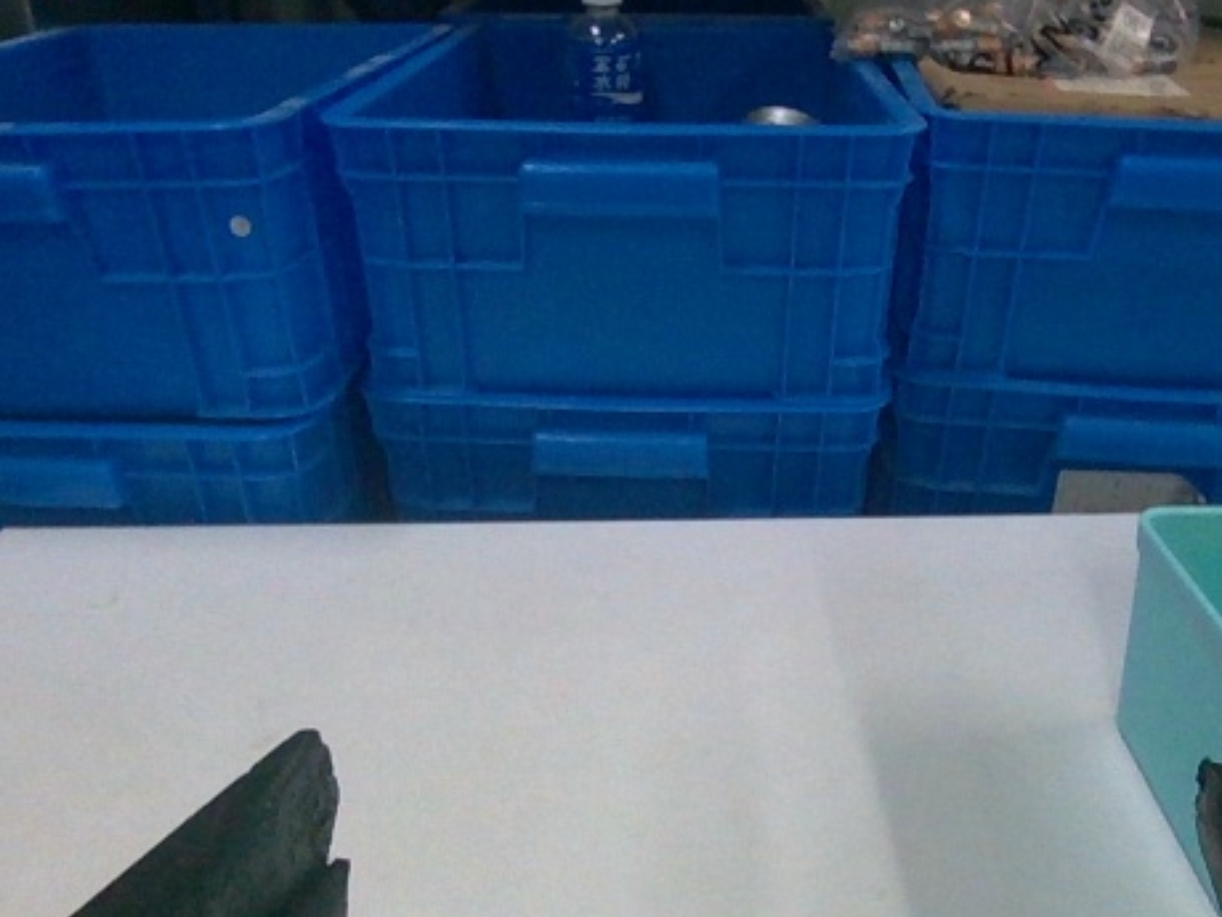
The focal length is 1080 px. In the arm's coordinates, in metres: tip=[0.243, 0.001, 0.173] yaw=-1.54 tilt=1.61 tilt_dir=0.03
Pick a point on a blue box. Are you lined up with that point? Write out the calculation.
Blue box: at (1164, 636)
Going straight down, the gripper lands: below the image
Offset right in the image: about 0.172 m
Offset up in the image: about 0.256 m
Image right, in the arm's axes = (cos(yaw), sin(yaw)) = (cos(-1.54), sin(-1.54)) = (0.031, -1.000)
Image up, in the arm's axes = (-sin(yaw), cos(yaw)) = (1.000, 0.031)
Move = offset right * image right + offset up * image up = 0.172 * (0.031, -1.000) + 0.256 * (1.000, 0.031) = (0.261, -0.164) m
Goal = tip + move = (0.243, 0.001) + (0.261, -0.164) = (0.504, -0.163) m
Distance to move = sqrt(0.261^2 + (-0.164)^2) = 0.308 m
Lined up (within 0.02 m)? 0.308 >= 0.02, so no
